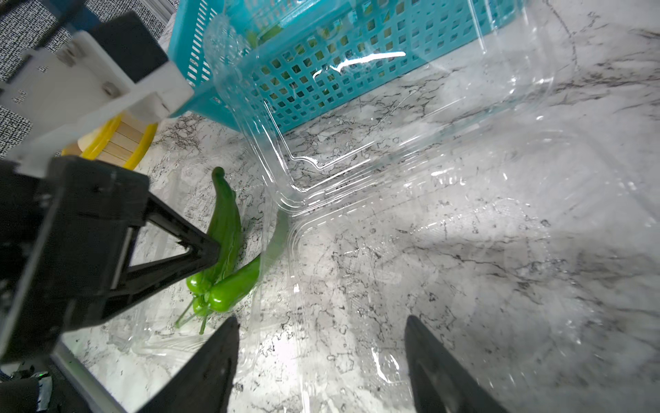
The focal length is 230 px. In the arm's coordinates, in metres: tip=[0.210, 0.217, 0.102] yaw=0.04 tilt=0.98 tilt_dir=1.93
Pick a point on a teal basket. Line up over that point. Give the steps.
Teal basket: at (331, 32)
Where the gripper would land: (376, 326)
Offset right in the image ≈ 0.006 m, after correcting for the viewing angle (in raw pixels, the point is left of the landing spot)
Offset up in the image ≈ 0.189 m
Image right, in the arm's axes = (cos(yaw), sin(yaw)) = (cos(0.04), sin(0.04)) = (0.999, 0.040)
Image up, in the arm's axes = (-sin(yaw), cos(yaw)) = (-0.040, 0.999)
Move = offset right · image right + offset up · image up = 0.006 · (0.999, 0.040) + 0.189 · (-0.040, 0.999) = (-0.002, 0.189) m
Target = tip + move = (0.210, 0.217) + (-0.002, 0.189) = (0.208, 0.406) m
Distance to move = √((-0.002)² + 0.189²) = 0.189 m
Lined up before moving (within 0.02 m)? 0.189 ≥ 0.02, so no
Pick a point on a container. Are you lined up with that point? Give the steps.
Container: at (503, 238)
Where the gripper would land: (376, 326)
Offset right in the image ≈ 0.091 m
Offset up in the image ≈ 0.050 m
Image right, in the arm's axes = (cos(yaw), sin(yaw)) = (cos(0.04), sin(0.04)) = (0.999, 0.040)
Image up, in the arm's axes = (-sin(yaw), cos(yaw)) = (-0.040, 0.999)
Move = offset right · image right + offset up · image up = 0.091 · (0.999, 0.040) + 0.050 · (-0.040, 0.999) = (0.089, 0.054) m
Target = tip + move = (0.210, 0.217) + (0.089, 0.054) = (0.299, 0.271) m
Distance to move = √(0.089² + 0.054²) = 0.104 m
Lined up (within 0.02 m)? 0.104 ≥ 0.02, so no
